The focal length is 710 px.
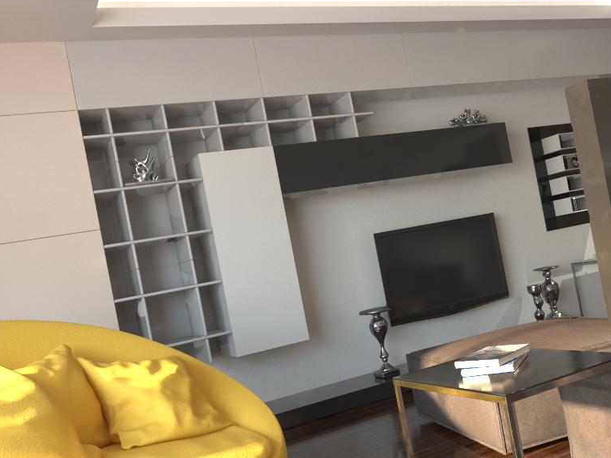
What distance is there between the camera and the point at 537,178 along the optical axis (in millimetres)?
5910

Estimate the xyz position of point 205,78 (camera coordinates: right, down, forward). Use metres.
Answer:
(-0.62, -0.94, 4.55)

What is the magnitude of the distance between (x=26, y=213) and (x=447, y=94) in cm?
321

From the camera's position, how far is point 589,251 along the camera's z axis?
19.8 feet

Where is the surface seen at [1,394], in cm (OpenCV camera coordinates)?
(-94, 52, 230)

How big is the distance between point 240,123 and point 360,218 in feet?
3.96

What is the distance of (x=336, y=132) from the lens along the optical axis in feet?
17.0

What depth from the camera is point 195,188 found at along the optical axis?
467 cm

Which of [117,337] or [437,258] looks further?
[437,258]

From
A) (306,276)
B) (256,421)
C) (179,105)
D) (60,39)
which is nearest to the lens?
(256,421)

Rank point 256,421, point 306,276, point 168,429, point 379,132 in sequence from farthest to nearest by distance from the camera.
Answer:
point 379,132 > point 306,276 > point 256,421 > point 168,429

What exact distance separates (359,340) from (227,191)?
150 centimetres

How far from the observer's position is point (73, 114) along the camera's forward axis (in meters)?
4.23

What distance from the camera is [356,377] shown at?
200 inches

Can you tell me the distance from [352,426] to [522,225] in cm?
260

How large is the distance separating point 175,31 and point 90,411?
8.42 ft

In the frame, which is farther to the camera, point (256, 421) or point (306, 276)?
point (306, 276)

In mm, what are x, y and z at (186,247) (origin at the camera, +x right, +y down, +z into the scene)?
(-721, 117, 4417)

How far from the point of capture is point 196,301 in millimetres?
4416

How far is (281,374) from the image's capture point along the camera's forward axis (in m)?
4.89

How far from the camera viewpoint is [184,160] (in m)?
4.80

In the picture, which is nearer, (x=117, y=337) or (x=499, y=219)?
(x=117, y=337)

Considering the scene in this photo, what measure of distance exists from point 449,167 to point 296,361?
179cm
